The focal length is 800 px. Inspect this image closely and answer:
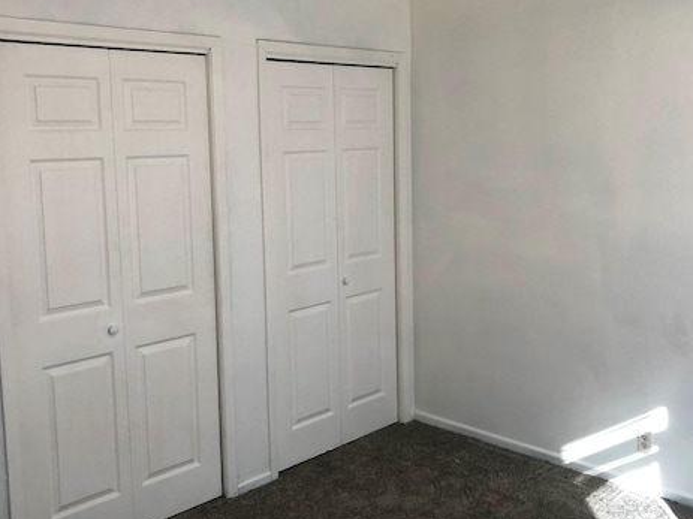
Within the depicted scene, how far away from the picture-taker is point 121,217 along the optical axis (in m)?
3.11

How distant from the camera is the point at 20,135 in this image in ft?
9.21

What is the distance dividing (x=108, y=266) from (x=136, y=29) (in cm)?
91

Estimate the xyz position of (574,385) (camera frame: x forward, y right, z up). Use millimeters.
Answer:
(3703, 1047, -578)

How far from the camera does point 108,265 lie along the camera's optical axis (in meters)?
3.09

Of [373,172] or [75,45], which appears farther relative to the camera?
[373,172]

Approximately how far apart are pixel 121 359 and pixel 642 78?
94.2 inches

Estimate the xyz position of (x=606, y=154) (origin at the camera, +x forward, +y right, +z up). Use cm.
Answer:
(344, 112, 45)

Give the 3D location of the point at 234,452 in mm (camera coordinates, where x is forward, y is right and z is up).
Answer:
(3555, -492, -845)

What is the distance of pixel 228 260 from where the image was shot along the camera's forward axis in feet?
11.3

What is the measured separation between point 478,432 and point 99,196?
2240 mm

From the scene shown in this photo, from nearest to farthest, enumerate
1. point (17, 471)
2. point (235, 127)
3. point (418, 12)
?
point (17, 471) → point (235, 127) → point (418, 12)

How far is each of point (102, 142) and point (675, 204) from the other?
2275mm

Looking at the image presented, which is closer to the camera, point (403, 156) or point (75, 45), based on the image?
point (75, 45)

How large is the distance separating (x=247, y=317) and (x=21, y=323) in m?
0.99

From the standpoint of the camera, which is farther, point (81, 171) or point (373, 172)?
point (373, 172)

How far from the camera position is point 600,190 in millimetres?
3480

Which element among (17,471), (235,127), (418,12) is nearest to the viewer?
(17,471)

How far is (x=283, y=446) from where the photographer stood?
3.78 metres

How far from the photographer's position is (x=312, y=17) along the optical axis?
3.65 metres

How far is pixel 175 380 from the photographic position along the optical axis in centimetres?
336

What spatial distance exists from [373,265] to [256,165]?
3.04 ft

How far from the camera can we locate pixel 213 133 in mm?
3322
